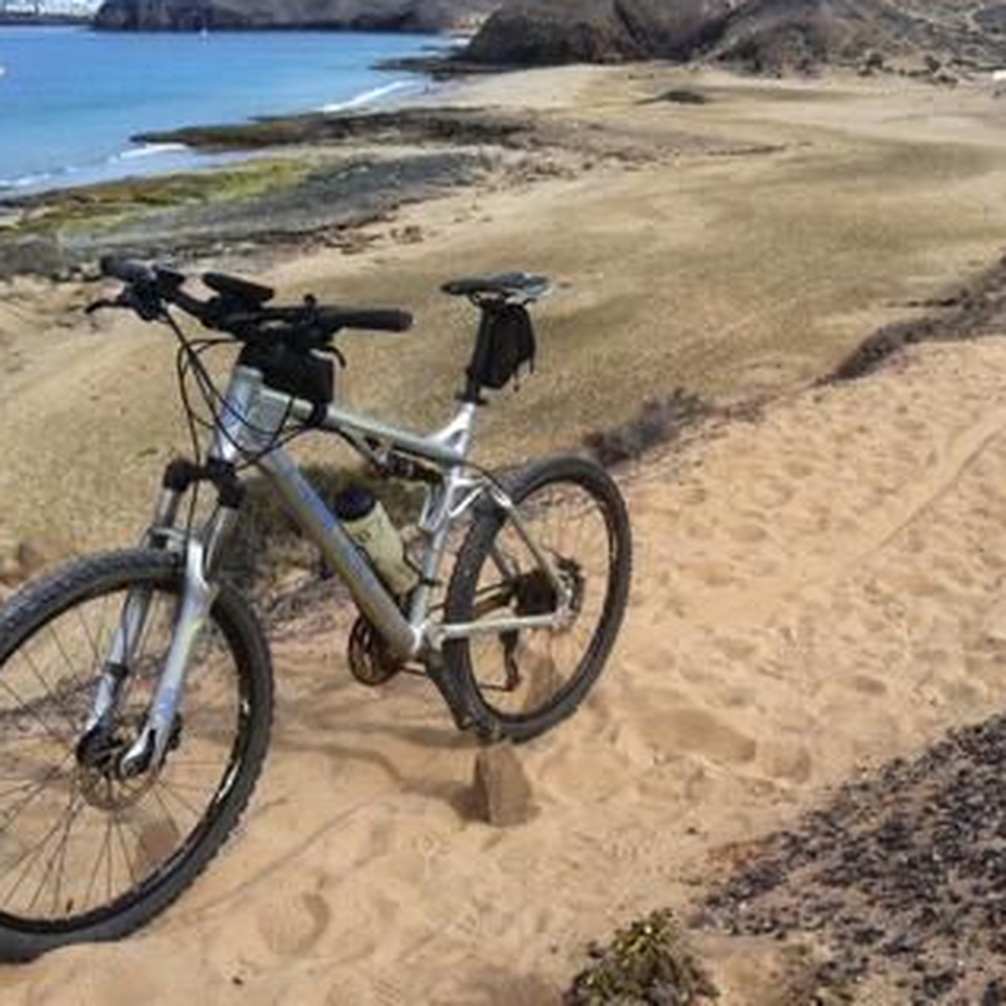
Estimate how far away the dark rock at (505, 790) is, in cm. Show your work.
Opposite edges: (504, 743), (504, 827)
True size: about 25.3 cm
Size in the image = 827 - 743 = 84 px
Focal length: about 1400 px
Depth = focal length * true size / size in the image = 1400 * 25.3 / 84 = 421.7 cm
